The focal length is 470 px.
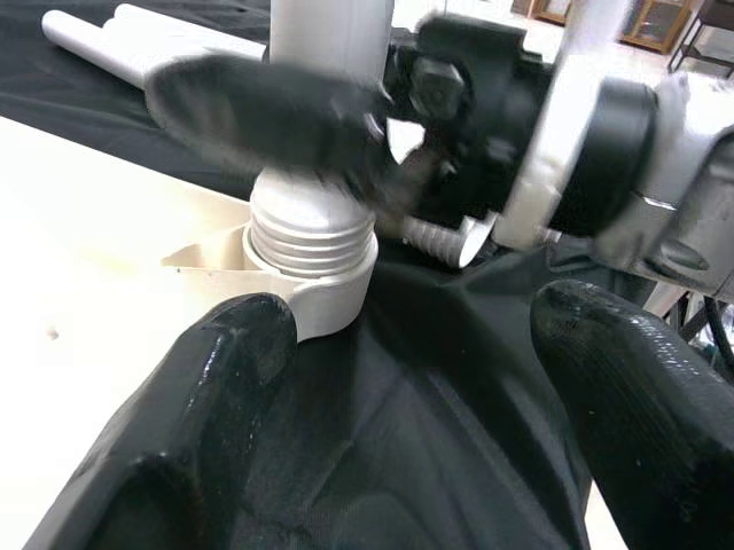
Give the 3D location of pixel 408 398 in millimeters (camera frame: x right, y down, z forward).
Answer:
(15, 45, 167)

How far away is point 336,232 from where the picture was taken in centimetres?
15.4

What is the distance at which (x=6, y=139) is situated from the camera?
21.7 centimetres

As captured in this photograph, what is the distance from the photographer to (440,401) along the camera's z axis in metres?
0.17

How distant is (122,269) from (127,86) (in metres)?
0.22

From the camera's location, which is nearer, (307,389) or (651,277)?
(651,277)

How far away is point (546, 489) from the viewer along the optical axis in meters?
0.15

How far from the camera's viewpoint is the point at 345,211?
15.2 cm

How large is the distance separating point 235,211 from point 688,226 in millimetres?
162

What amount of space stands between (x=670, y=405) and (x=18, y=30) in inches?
20.43

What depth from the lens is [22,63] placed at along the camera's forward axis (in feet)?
1.13

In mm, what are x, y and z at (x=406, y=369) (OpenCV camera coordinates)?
(15, 37, 177)

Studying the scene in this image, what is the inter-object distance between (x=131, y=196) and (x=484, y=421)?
0.586 feet

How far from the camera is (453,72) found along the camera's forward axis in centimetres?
11.2

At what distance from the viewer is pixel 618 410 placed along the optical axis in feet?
0.22

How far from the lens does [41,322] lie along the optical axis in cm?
16.9

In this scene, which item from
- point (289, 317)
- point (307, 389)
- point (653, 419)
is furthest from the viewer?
point (307, 389)

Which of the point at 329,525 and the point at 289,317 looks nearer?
the point at 289,317

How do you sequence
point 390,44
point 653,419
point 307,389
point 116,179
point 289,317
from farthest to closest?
point 116,179
point 307,389
point 390,44
point 289,317
point 653,419

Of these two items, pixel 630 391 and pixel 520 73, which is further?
pixel 520 73

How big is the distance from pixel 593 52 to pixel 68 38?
411 mm

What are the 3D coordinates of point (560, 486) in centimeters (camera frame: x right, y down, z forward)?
(6.3, 7.0, 15.0)

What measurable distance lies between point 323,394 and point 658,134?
12.8 centimetres
